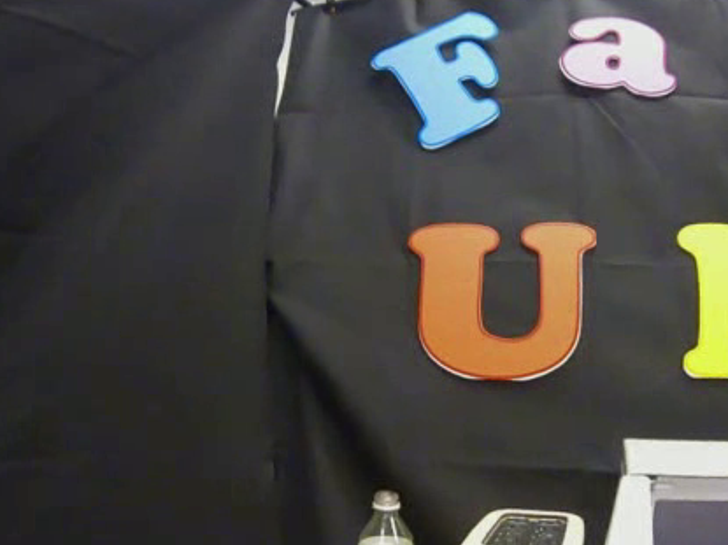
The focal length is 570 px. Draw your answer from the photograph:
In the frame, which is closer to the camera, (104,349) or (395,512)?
(395,512)

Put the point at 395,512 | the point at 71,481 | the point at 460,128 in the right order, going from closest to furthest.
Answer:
the point at 395,512 → the point at 71,481 → the point at 460,128

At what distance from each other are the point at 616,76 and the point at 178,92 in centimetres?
82.0

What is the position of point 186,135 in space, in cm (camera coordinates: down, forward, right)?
(-29.4, 97.1, -32.3)

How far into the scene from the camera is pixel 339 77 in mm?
1190

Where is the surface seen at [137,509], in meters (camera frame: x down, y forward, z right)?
(0.391, 0.744, -0.362)

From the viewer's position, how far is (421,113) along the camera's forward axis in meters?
1.095

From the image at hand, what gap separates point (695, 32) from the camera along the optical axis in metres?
0.932

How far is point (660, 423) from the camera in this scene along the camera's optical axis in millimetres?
766

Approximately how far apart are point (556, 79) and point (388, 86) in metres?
0.343

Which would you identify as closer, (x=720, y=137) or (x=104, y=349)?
(x=104, y=349)

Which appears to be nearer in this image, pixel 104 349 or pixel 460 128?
pixel 104 349

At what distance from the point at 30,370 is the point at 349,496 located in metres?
0.606

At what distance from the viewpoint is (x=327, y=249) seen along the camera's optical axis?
3.527 feet

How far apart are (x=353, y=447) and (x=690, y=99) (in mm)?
987

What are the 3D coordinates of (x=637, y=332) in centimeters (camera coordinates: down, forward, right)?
(9.5, 82.6, 44.0)

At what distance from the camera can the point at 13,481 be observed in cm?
61.3

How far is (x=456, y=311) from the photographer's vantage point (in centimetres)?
94.9

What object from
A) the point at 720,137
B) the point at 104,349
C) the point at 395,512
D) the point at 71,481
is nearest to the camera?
the point at 395,512

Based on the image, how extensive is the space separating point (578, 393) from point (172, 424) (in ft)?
2.160

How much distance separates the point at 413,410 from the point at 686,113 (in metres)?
0.813

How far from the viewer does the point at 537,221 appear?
0.947 metres

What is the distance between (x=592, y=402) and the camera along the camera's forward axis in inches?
32.21
